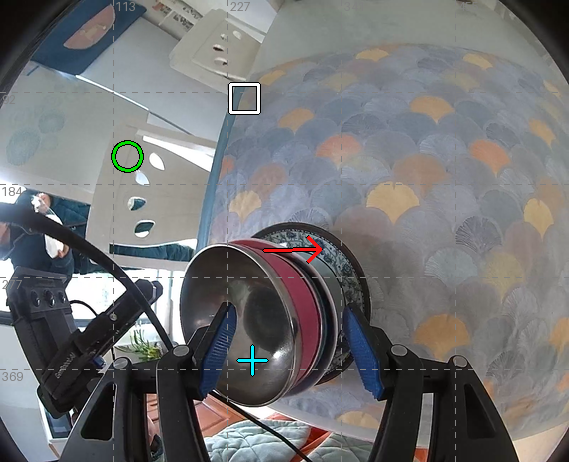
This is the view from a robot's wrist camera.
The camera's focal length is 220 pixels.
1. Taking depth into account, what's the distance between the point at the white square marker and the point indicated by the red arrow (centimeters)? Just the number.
33.7
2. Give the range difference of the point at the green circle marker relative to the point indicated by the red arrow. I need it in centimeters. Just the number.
16.5
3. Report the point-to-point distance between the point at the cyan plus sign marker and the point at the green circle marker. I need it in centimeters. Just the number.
51.7
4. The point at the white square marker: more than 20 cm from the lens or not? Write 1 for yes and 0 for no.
1
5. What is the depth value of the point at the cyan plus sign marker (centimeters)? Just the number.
15.9
